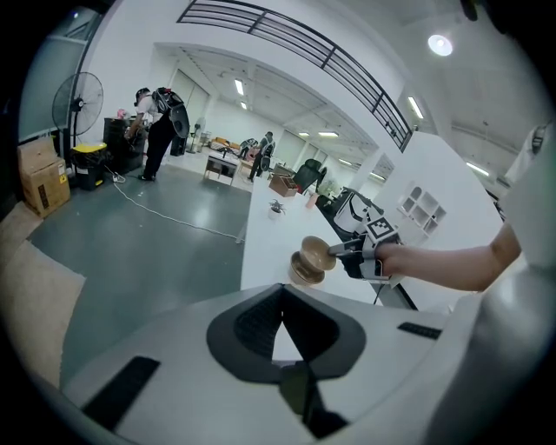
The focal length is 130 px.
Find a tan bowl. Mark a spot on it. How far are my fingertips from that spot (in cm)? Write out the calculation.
Where the fingertips would meet: at (290, 283), depth: about 11.0 cm
Tan bowl: at (304, 275), depth: about 35.4 cm
Ahead = object depth - fingertip depth = 35.4 - 11.0 = 24.4 cm
Right of the fingertips: about 5.8 cm
Down from the fingertips: about 9.7 cm
Straight-line distance = sqrt(ahead^2 + right^2 + down^2) = sqrt(24.4^2 + 5.8^2 + 9.7^2) = 26.9 cm
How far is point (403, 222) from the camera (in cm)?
212.8
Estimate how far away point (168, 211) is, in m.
1.263
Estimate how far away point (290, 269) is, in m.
0.362
